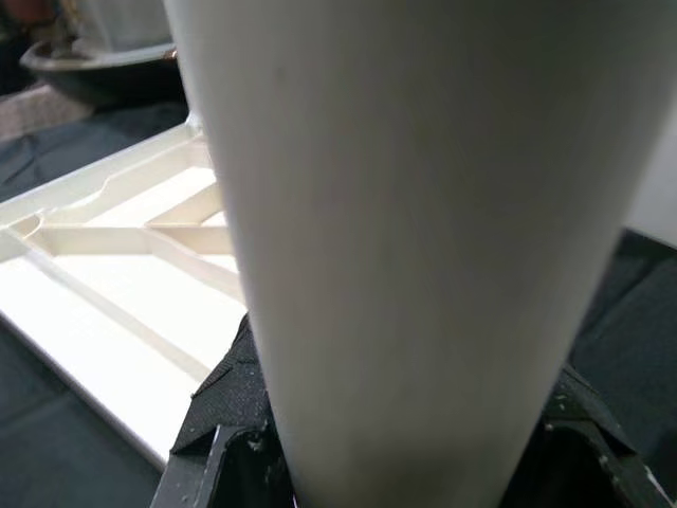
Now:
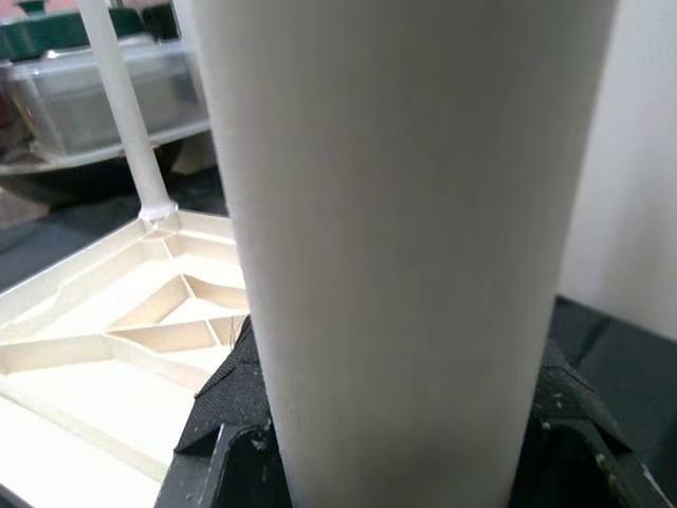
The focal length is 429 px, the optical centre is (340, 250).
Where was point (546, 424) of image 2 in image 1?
on the gripper
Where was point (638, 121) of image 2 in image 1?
out of view
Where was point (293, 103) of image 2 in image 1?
out of view
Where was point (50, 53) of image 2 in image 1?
out of view
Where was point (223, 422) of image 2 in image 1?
on the gripper
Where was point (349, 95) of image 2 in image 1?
out of view
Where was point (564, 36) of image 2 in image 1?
out of view
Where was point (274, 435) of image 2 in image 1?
on the gripper
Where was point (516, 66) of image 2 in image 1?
out of view
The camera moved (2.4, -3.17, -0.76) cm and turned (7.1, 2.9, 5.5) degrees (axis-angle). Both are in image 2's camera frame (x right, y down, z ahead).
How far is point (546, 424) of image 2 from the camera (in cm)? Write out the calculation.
In image 1: it moves with the camera, so can't triangulate
Depth by eye ≈ 6.0 cm
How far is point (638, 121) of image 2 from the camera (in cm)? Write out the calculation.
In image 1: out of view, so can't triangulate
Depth by eye ≈ 33.3 cm
